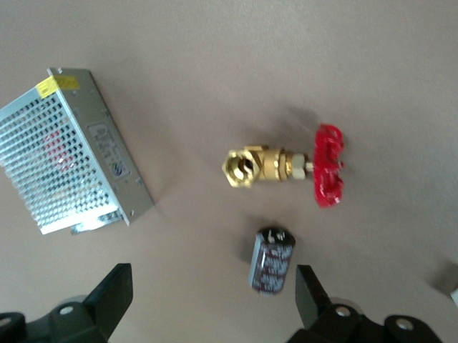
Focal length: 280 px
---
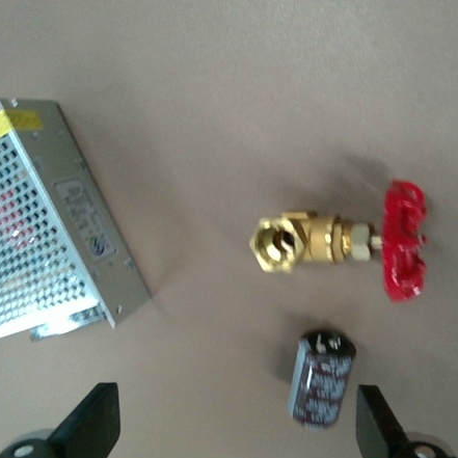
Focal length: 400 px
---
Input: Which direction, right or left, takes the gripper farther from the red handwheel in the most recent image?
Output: Left
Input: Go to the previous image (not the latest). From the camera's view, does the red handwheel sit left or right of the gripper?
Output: Right
